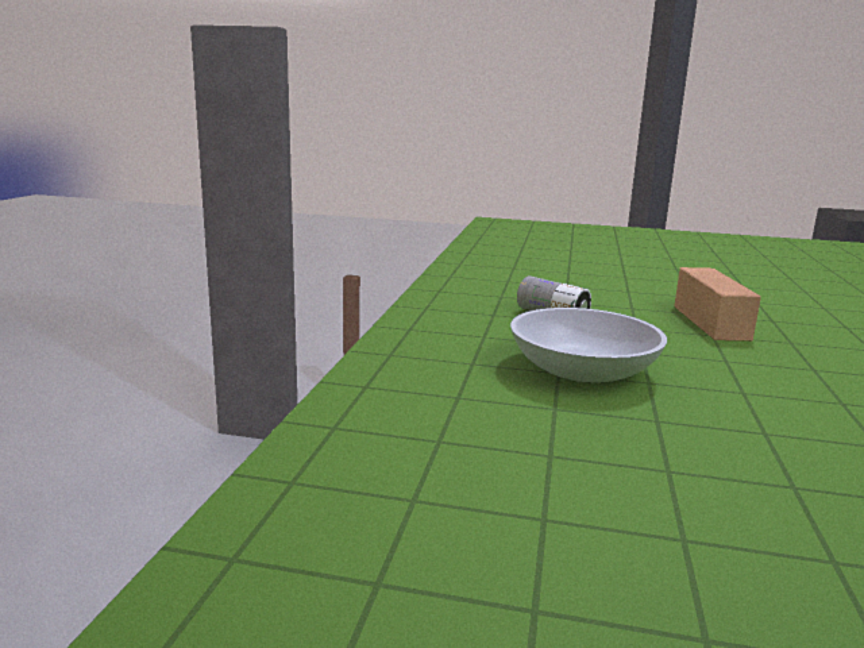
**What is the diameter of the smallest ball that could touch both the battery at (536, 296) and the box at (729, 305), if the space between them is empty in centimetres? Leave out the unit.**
8

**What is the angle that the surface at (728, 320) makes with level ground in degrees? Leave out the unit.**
90

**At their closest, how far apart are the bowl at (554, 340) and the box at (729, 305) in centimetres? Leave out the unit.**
8

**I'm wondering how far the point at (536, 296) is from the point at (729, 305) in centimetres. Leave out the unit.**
13

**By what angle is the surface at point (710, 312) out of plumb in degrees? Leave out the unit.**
0

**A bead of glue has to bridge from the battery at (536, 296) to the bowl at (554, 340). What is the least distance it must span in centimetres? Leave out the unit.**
4

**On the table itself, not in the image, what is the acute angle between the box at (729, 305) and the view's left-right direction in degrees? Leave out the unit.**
89

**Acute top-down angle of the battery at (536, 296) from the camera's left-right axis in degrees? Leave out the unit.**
42

